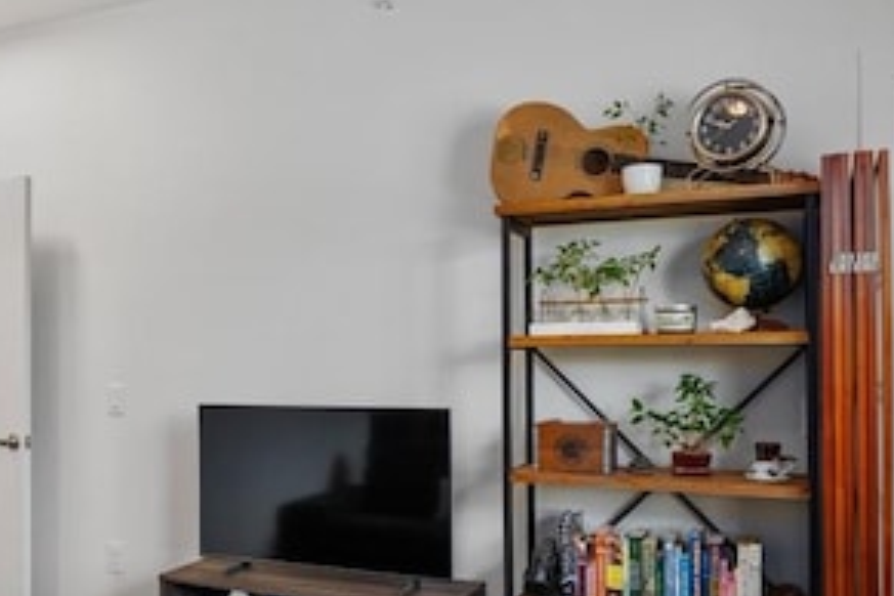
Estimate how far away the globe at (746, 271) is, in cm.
266.7
